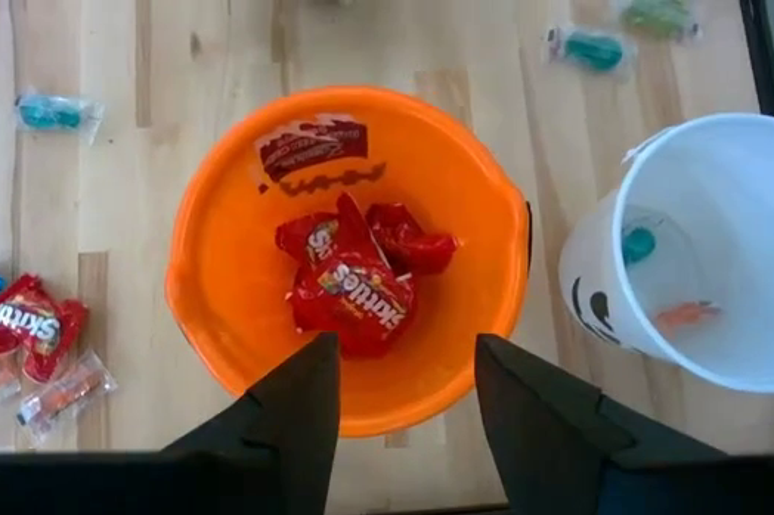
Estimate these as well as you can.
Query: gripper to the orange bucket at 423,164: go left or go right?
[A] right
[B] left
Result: [A]
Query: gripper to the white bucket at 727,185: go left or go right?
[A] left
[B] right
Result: [B]
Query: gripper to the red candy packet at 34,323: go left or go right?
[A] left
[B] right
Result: [A]
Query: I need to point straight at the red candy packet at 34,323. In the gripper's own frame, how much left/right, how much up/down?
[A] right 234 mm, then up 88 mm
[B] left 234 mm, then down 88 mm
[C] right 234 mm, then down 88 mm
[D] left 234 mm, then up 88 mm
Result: [B]
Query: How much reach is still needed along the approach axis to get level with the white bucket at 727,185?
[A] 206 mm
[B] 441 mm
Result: [A]
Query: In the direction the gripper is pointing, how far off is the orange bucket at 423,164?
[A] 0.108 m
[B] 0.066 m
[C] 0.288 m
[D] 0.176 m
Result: [D]
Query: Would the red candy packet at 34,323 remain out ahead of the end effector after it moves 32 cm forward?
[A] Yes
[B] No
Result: [B]
